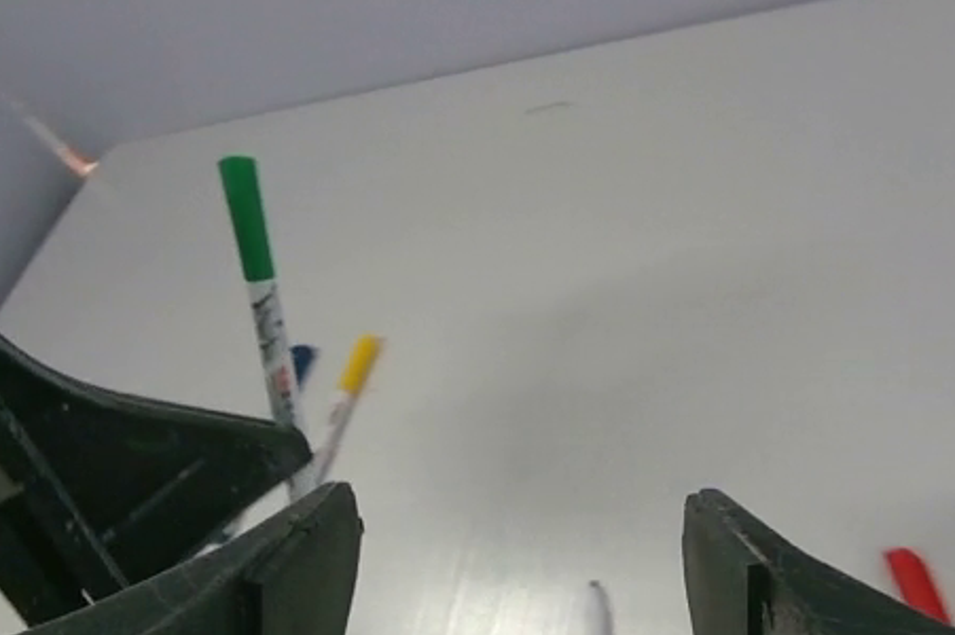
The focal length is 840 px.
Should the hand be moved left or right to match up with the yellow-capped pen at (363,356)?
Left, as far as I can tell.
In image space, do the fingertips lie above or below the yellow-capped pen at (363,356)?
In the picture, the fingertips are below the yellow-capped pen at (363,356).
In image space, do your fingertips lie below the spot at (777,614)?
No.
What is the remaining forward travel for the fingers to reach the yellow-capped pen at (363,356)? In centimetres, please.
27.5 cm or so.
